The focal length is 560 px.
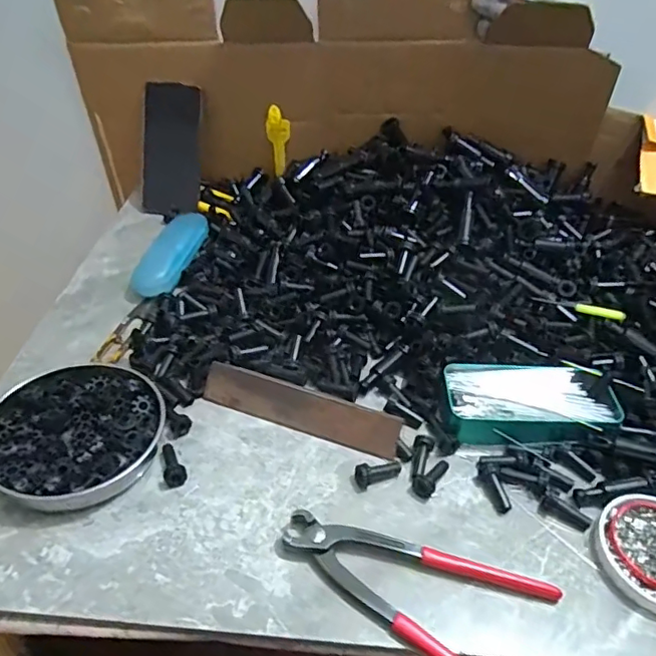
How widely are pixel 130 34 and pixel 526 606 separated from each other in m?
0.80

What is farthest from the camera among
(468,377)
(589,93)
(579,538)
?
(589,93)

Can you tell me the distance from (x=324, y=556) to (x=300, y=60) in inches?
23.82

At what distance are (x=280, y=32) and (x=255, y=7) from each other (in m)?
0.04

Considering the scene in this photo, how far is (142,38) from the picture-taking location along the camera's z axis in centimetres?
75.5

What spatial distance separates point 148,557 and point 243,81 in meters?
0.60

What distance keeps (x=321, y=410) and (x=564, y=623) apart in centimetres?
24.0

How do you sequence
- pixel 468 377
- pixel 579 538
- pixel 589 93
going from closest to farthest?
pixel 579 538, pixel 468 377, pixel 589 93

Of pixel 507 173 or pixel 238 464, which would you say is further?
pixel 507 173

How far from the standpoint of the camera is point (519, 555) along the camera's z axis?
1.398 ft

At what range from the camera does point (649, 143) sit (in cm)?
74.0

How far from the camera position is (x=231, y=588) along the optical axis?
15.52 inches

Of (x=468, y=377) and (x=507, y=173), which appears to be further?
(x=507, y=173)

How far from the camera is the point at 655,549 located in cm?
42.5

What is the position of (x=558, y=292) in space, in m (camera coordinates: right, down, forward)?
(0.249, -0.039, 0.604)

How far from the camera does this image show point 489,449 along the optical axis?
1.625 ft

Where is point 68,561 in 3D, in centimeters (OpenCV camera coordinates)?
(-18.6, 16.8, 40.2)

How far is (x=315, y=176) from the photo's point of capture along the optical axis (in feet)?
2.34

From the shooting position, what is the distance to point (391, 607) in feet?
1.27

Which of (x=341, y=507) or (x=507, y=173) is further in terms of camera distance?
(x=507, y=173)

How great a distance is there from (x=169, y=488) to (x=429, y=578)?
0.21 m

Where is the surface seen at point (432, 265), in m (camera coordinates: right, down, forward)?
(0.115, -0.069, 0.614)

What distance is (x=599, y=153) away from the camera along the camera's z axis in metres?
0.81
